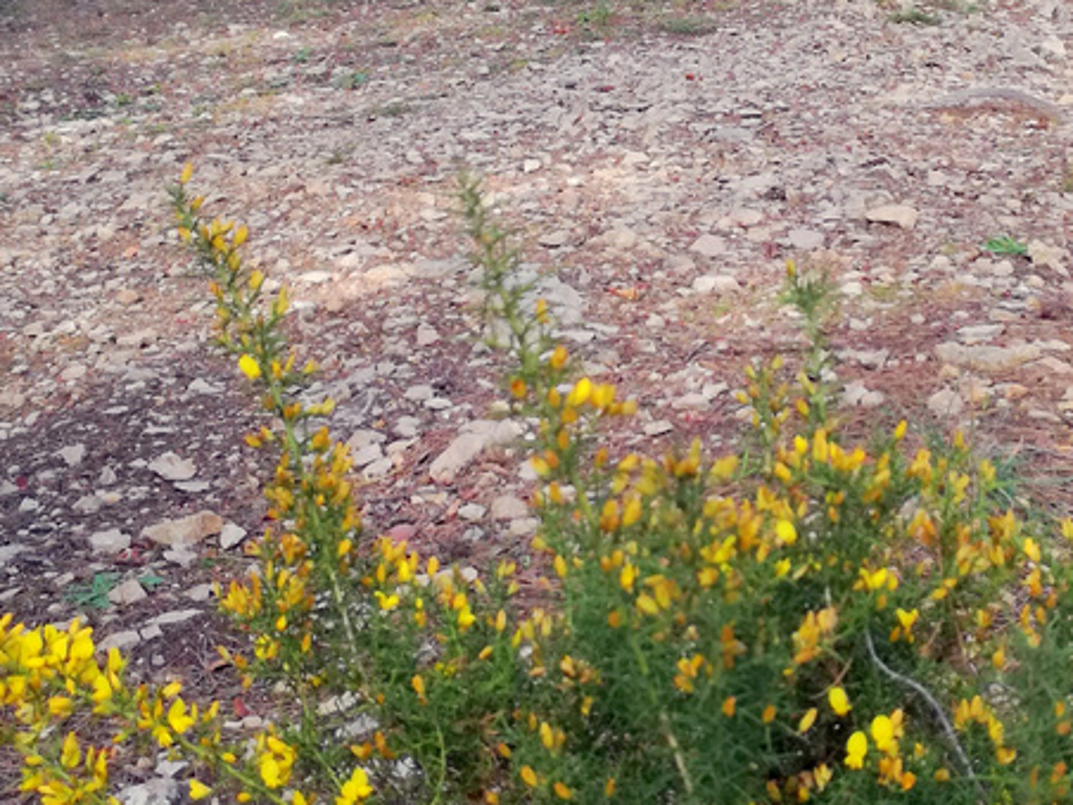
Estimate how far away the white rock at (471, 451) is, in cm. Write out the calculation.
Endpoints: (428, 474), (527, 426)
True size ≈ 17.2 cm
Size in the image = √((527 − 428)² + (474 − 426)²) = 110 px
Focal length ≈ 1620 px
Distance from the camera = focal length × true size ÷ size in the image = 1620 × 17.2 ÷ 110 = 253.3 cm
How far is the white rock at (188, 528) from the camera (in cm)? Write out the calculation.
Endpoints: (144, 543), (226, 525)
True size ≈ 12.4 cm
Size in the image = √((226 − 144)² + (543 − 525)²) = 84 px
Distance from the camera = focal length × true size ÷ size in the image = 1620 × 12.4 ÷ 84 = 239.1 cm
